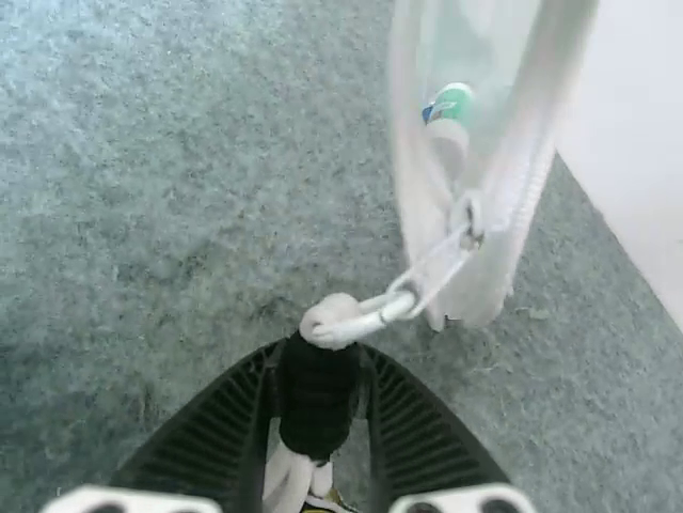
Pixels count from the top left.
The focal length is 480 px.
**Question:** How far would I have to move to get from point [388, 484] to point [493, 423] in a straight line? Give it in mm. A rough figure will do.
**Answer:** 192

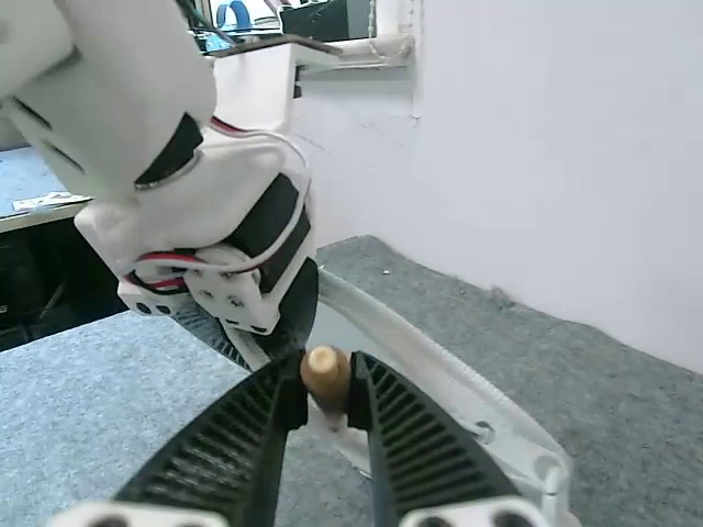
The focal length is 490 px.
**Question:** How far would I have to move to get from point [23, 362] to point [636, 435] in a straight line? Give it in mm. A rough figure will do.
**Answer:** 531

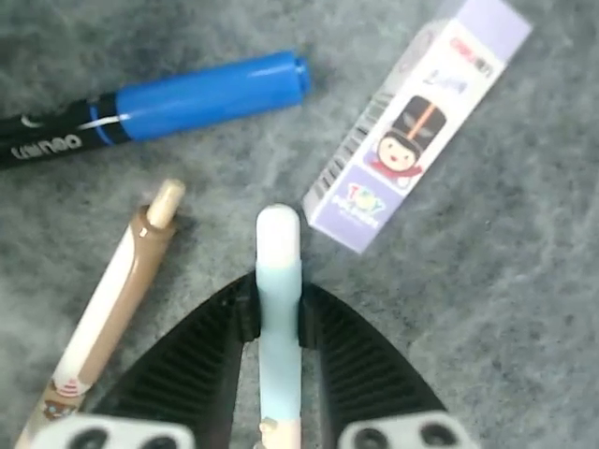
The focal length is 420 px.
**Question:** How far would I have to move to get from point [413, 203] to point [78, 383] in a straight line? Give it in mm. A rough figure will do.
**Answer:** 102

